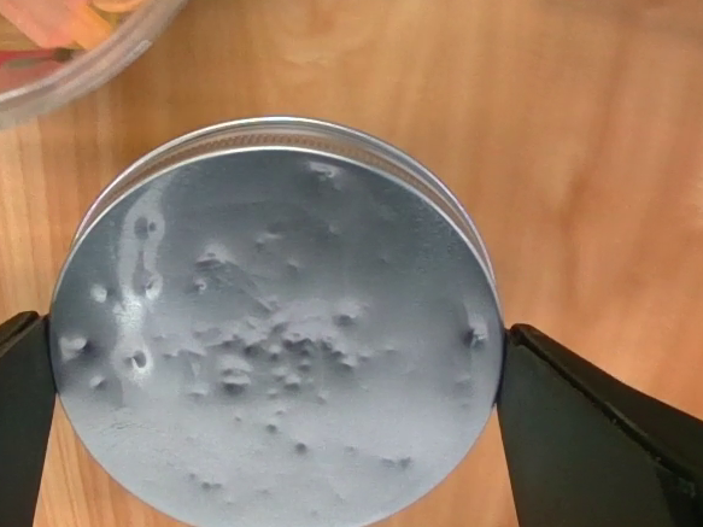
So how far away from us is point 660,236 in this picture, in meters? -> That's 0.242 m.
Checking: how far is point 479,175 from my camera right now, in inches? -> Its depth is about 8.6 in.
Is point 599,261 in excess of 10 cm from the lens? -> yep
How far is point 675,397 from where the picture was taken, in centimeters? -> It's 27.0 cm away.
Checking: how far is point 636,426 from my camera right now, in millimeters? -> Roughly 97 mm from the viewpoint.
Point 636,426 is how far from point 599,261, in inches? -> They're about 5.9 in apart.
